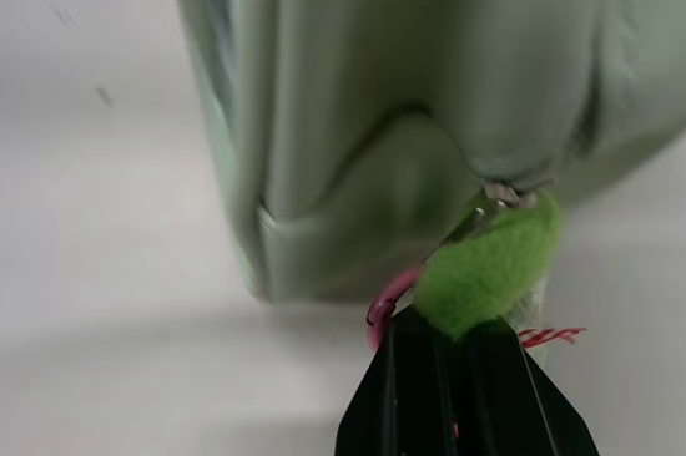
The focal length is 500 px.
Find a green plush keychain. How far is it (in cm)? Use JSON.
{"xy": [488, 268], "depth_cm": 7.4}
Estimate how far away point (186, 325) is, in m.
0.137
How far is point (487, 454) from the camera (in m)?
0.062
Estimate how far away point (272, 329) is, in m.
0.138
